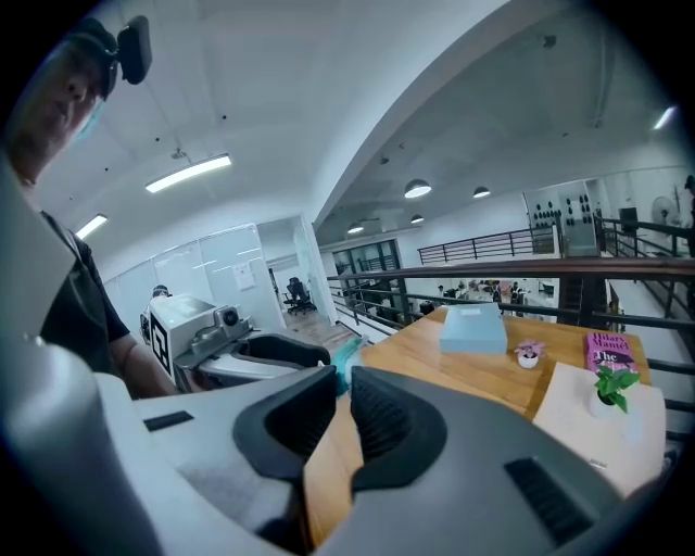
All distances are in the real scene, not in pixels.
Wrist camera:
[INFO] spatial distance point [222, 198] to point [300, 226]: 1.64 metres
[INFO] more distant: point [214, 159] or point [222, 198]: Point [222, 198]
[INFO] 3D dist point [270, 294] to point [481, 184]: 6.88 metres
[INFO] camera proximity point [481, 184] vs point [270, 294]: Point [270, 294]
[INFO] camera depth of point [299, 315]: 4.97 metres
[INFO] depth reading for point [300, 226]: 3.28 metres
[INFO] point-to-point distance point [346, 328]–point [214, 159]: 3.26 metres
